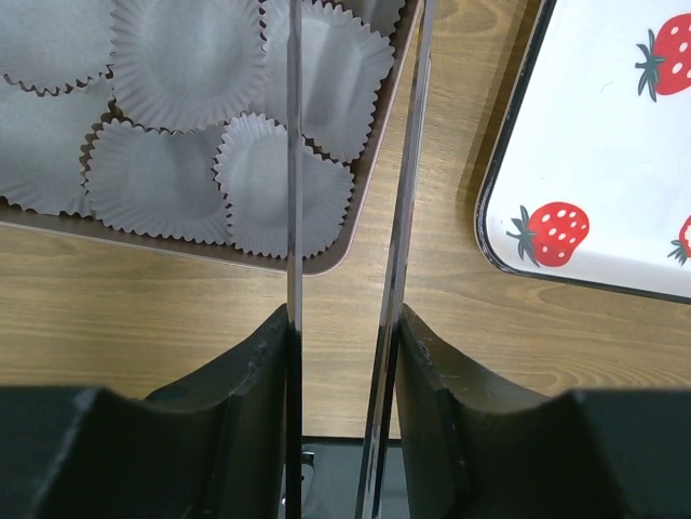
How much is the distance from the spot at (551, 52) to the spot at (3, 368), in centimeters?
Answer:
37.4 centimeters
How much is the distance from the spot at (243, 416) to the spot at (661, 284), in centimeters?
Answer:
36.0 centimeters
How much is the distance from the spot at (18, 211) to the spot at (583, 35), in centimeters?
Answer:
31.6 centimeters
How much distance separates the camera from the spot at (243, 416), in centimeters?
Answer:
7.7 centimeters
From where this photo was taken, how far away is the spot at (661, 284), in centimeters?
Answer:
32.4 centimeters
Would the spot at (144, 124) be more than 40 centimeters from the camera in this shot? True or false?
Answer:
False
